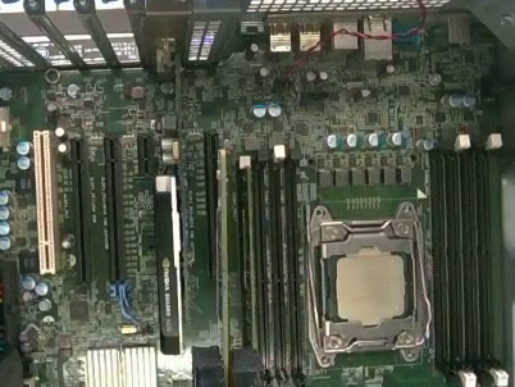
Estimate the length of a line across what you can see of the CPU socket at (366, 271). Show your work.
Real size ~ 8.1 cm
Endpoints: (365, 221), (370, 349)
Apparent size = sqrt((370 - 365)**2 + (349 - 221)**2) = 128 px
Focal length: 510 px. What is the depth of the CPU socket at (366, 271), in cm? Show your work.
Distance from the camera = focal length * real size / apparent size = 510 * 8.1 / 128 = 32.3 cm
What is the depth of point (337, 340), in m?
0.318
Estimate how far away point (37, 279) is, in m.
0.312
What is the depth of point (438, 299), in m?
0.322
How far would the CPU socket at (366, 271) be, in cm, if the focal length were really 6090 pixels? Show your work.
Distance from the camera = focal length * real size / apparent size = 6090 * 8.1 / 128 = 385.4 cm
